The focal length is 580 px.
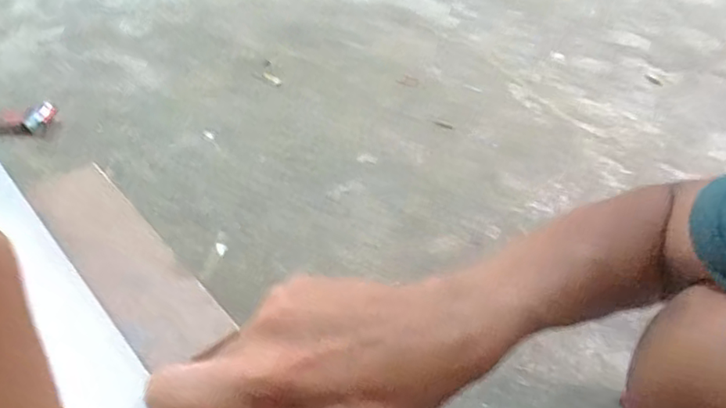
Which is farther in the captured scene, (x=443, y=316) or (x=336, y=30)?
(x=336, y=30)

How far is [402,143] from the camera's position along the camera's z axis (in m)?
1.10

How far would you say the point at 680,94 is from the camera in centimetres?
123.7

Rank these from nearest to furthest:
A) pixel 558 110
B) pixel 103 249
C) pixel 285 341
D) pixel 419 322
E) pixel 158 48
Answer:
pixel 285 341, pixel 419 322, pixel 103 249, pixel 558 110, pixel 158 48

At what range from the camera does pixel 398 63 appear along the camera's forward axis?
4.355 ft

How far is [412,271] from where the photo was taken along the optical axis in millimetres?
859

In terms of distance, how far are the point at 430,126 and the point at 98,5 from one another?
3.165ft

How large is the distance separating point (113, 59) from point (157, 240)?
87.6cm

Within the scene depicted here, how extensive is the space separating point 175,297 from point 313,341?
352mm

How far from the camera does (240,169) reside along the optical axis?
40.20 inches

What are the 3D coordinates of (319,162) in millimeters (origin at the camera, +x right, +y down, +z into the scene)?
(-77, -74, 1032)

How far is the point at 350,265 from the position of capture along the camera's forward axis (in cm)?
85.9

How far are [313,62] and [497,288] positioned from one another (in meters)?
1.14

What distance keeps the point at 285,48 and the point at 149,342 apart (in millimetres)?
1011

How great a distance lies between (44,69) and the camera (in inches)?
48.75

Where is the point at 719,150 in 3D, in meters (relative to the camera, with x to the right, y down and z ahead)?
(0.715, -0.108, 1.173)

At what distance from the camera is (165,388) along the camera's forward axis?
0.711 ft

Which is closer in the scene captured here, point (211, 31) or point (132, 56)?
point (132, 56)

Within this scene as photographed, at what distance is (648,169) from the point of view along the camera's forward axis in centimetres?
109.8

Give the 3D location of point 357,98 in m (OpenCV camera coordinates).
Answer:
(-0.011, -0.220, 1.222)

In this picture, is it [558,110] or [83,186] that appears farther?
[558,110]

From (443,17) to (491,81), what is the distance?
353 millimetres

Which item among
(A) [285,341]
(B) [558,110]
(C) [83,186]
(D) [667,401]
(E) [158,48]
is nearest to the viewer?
(A) [285,341]
